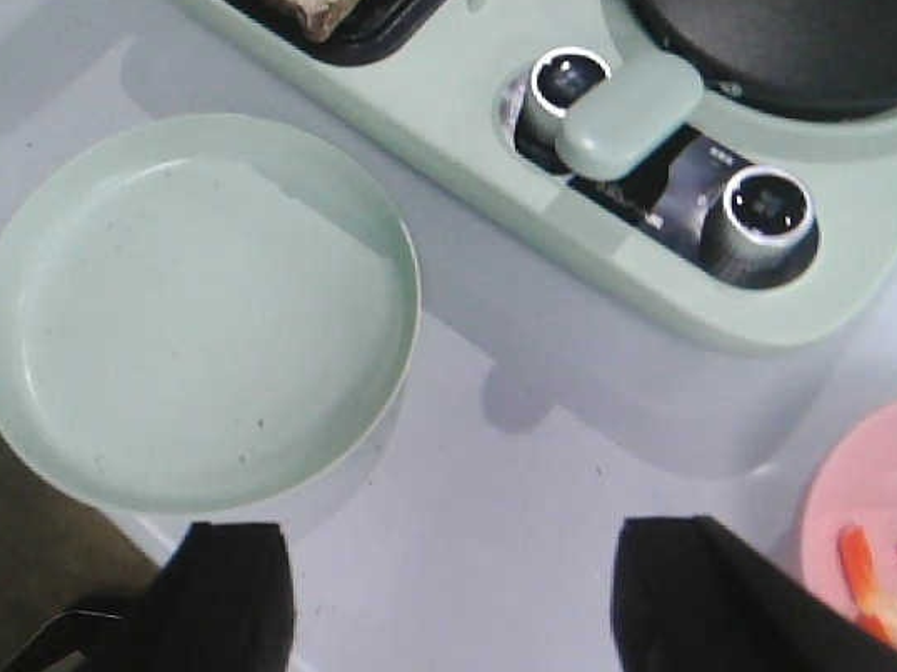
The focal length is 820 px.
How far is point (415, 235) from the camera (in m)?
0.38
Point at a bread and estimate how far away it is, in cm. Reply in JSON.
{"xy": [329, 7], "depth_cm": 32.6}
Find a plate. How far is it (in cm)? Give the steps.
Position in the image: (199, 307)
Opposite edges: (197, 115), (197, 511)
Apparent size = 511 - 115 = 396 px
Actual size: about 17.6 cm
Distance from the camera = focal length * actual size / apparent size = 820 * 17.6 / 396 = 36.4 cm
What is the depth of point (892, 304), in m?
0.36
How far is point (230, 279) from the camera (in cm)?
36.7
